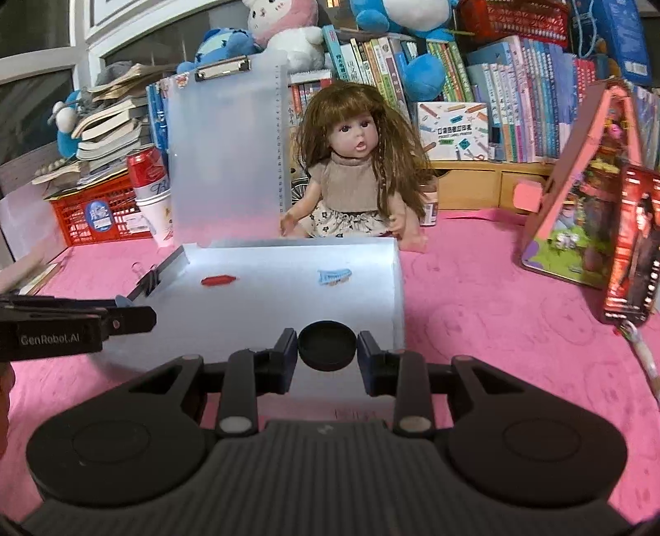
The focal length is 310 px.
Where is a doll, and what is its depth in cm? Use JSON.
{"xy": [365, 158], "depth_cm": 39.8}
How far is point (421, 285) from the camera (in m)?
0.332
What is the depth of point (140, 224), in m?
0.551
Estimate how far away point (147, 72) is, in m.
0.409
